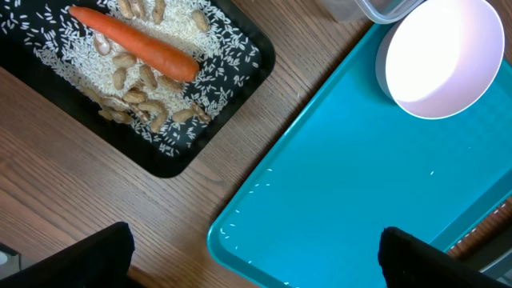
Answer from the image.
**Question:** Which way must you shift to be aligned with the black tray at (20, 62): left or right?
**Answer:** left

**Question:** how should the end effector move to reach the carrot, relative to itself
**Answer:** left 9.4 cm, then up 3.9 cm, then forward 19.8 cm

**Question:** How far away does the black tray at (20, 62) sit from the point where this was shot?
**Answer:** approx. 26.0 cm

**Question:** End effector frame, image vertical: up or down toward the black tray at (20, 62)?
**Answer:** up

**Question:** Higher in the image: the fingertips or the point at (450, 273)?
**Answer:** the fingertips

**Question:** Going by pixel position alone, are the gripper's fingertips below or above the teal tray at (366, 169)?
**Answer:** below

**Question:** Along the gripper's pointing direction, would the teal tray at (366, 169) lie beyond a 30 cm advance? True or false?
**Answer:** false

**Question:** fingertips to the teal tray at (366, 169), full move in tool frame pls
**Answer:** right 14.4 cm, then down 10.5 cm, then forward 22.0 cm

